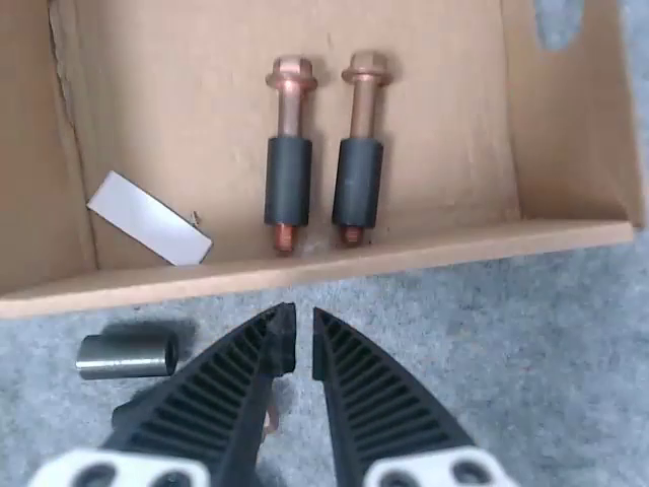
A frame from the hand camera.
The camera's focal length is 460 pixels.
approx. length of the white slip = 0.051 m
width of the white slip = 0.019 m
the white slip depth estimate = 0.190 m
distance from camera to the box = 0.129 m
